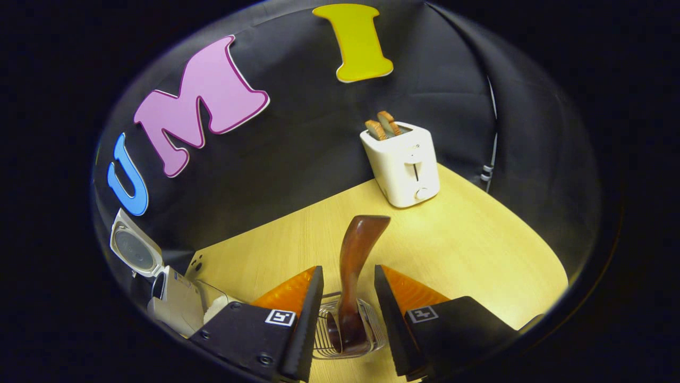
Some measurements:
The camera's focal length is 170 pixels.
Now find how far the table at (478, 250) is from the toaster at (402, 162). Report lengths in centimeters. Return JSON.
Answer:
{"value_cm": 21.2}
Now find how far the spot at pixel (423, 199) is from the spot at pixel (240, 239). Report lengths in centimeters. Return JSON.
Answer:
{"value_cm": 56.4}
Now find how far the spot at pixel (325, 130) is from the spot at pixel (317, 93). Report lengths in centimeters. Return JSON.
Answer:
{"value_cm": 10.1}
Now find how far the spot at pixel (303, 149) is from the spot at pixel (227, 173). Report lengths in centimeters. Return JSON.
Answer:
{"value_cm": 20.5}
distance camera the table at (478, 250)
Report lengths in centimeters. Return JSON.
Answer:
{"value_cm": 19.2}
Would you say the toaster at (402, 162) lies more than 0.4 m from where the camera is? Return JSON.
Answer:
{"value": false}
